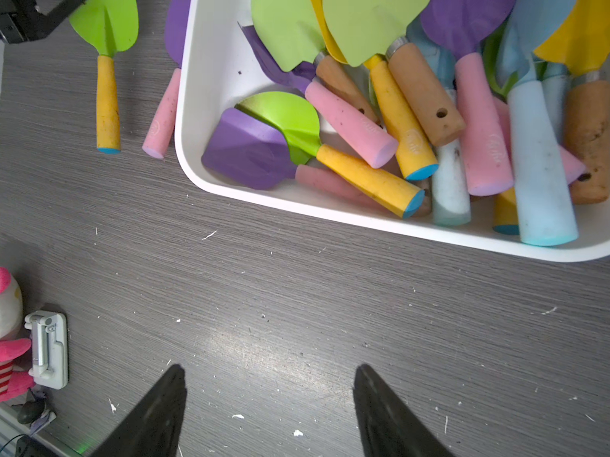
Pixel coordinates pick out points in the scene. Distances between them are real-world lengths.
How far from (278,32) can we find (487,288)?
0.992ft

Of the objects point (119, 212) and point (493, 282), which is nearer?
point (493, 282)

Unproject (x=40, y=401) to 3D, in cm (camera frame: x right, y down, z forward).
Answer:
(-42.8, 26.3, 36.1)

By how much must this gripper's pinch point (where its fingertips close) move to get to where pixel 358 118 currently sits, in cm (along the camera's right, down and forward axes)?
(5.4, -13.7, 12.7)

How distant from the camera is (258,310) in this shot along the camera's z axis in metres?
0.30

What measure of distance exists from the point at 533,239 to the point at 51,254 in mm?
584

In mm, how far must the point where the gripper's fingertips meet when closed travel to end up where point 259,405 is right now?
264

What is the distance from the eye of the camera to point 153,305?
0.33 metres

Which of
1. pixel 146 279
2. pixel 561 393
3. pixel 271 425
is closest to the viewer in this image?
pixel 561 393

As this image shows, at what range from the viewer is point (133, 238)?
33.3cm

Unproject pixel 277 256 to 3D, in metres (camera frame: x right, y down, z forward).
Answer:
(-0.035, 0.030, 0.297)

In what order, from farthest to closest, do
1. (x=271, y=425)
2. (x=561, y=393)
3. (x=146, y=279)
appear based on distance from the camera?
(x=146, y=279) → (x=271, y=425) → (x=561, y=393)

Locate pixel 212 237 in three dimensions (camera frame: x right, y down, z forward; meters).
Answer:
(-0.118, 0.011, 0.312)

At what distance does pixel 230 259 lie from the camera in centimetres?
30.8

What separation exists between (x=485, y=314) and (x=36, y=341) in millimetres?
588

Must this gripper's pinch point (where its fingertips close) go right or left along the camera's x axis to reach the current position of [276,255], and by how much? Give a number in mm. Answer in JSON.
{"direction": "left", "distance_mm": 24}

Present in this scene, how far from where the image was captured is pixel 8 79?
37.7 cm

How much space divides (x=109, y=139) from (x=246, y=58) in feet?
0.63

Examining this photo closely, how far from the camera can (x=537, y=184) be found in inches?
7.32

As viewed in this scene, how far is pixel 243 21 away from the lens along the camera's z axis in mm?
263

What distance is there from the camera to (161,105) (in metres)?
0.27

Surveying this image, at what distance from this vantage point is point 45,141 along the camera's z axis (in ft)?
1.19

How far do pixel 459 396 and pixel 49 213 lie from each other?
59.2 centimetres

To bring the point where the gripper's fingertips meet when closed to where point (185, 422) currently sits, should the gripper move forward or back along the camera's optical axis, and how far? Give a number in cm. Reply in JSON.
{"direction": "back", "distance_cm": 2.8}

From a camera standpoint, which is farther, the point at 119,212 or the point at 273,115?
the point at 119,212

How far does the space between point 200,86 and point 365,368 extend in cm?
26.1
